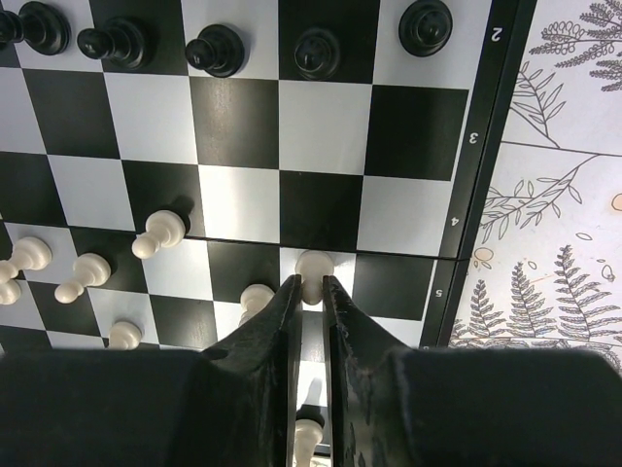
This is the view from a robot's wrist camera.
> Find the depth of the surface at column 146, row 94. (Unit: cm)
13.6 cm.
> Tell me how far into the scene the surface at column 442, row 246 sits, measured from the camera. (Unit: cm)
15.1 cm.
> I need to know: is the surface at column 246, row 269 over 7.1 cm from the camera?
Yep.
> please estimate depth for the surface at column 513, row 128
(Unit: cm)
14.3 cm.
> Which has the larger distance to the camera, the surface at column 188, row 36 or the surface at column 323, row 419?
The surface at column 323, row 419.
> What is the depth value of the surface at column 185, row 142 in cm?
14.2 cm.
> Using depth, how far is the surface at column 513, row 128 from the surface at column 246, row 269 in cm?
12.1 cm.
